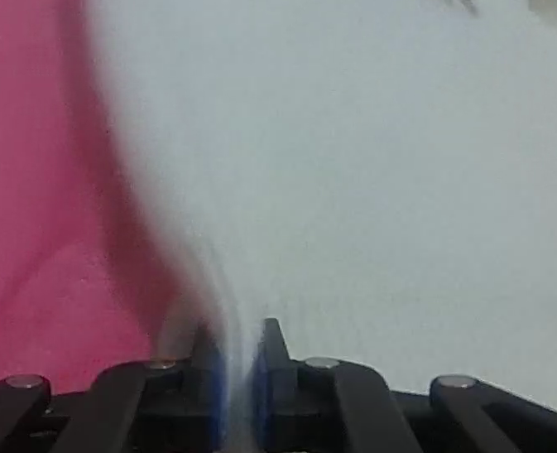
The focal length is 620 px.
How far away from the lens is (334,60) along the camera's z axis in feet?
0.896

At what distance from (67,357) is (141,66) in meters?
0.101

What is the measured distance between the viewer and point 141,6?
216 mm

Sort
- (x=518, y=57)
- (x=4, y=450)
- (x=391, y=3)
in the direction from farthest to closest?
1. (x=518, y=57)
2. (x=391, y=3)
3. (x=4, y=450)

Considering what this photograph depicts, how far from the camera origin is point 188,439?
9.5cm

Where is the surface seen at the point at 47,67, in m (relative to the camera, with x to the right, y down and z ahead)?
(-0.076, -0.052, 0.188)

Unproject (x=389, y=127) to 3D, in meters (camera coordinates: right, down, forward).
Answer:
(0.049, -0.043, 0.266)

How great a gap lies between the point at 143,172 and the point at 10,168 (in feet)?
0.130

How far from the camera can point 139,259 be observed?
0.169m

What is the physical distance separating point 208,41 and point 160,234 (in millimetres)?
96

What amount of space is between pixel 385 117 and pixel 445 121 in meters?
0.043

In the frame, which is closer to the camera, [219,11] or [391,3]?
[219,11]

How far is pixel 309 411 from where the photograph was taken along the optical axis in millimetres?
97

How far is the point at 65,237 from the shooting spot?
161 mm

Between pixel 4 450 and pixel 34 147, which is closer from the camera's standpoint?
pixel 4 450

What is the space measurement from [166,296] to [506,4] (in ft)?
1.297

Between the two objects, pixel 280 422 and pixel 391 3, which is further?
pixel 391 3

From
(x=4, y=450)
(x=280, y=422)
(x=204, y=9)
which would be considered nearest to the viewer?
(x=4, y=450)

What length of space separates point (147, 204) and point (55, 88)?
5.2 cm

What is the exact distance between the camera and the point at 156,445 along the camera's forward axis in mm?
95

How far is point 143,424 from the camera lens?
0.303 feet

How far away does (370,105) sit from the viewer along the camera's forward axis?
0.268 metres

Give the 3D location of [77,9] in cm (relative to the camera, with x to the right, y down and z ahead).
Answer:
(-7.5, -8.1, 21.1)
